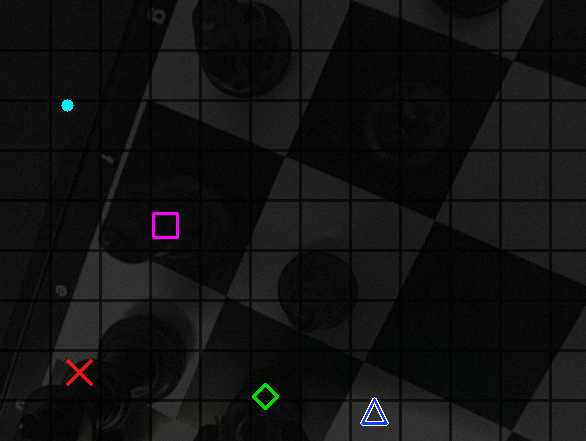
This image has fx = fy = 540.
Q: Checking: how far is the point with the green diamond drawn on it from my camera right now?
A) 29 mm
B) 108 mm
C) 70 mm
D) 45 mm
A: B) 108 mm
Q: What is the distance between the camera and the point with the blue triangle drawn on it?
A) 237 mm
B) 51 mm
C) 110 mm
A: C) 110 mm
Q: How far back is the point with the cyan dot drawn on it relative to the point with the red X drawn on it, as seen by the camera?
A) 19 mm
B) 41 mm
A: B) 41 mm
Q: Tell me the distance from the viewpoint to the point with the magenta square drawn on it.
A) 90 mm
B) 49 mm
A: A) 90 mm
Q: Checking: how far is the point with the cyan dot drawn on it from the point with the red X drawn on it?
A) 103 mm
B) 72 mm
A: B) 72 mm
